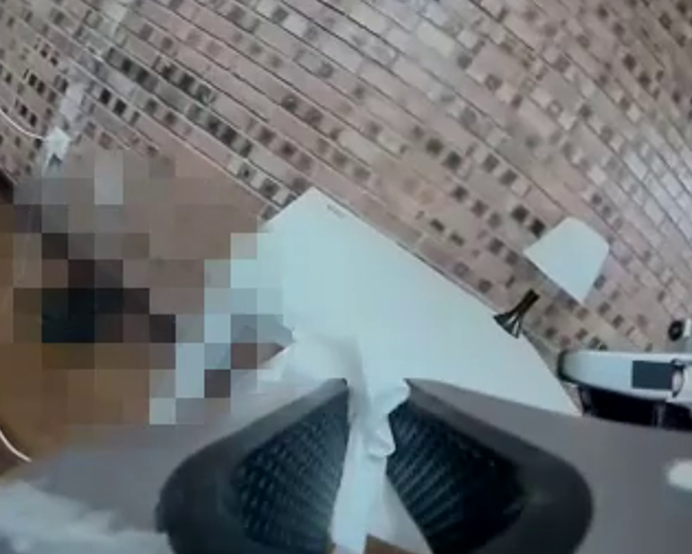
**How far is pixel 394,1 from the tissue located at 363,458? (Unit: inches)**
Approximately 39.6 inches.

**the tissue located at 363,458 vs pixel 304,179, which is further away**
Pixel 304,179 is deeper.

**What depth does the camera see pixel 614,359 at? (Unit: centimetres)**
About 20.1 centimetres from the camera.

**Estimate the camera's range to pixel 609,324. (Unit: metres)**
I'd say 1.037 metres.

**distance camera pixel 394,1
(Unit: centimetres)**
It's 70.3 centimetres away.

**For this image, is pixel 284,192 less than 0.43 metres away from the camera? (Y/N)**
N

